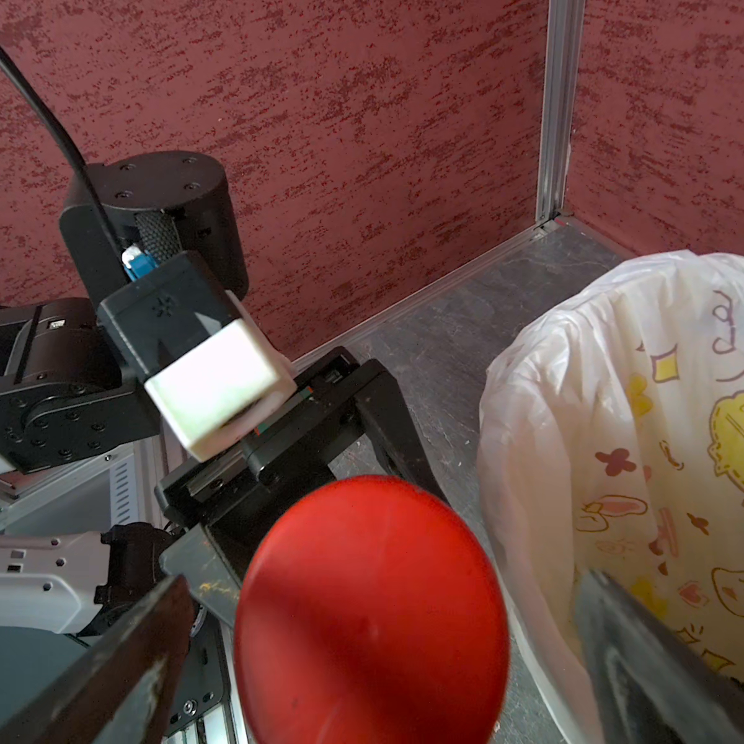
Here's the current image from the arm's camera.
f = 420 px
Shift needed to aim at the red lid at (372, 617), excluding any forward motion? Use a full sentence.

Centering the claw on the red lid at (372, 617) means moving it 2 mm left and 1 mm down.

How much left-right adjustment before the fingers are lined up with the white printed bag at (693, 449)? Use a full sentence.

Lining my fingers up with the white printed bag at (693, 449) takes a sideways move of 198 mm right.

In gripper-forward terms, how far away is the white printed bag at (693, 449) from the tips? Use a full sentence.

In the gripper's forward direction, the gap from the tips to the white printed bag at (693, 449) measures 154 mm.

Depth of the red lid at (372, 617) from the viewer? Use a full sentence.

The red lid at (372, 617) has a depth from the camera of 93 mm.

